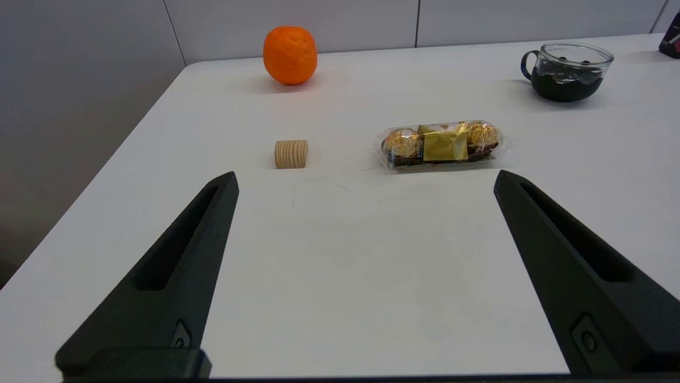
Would a 50 millimetres slot accommodate the orange at (289, 51) widthwise?
1: Yes
2: No
2
What's the range from the camera to the orange at (289, 51)?
1: 713 millimetres
2: 276 millimetres
3: 443 millimetres
3
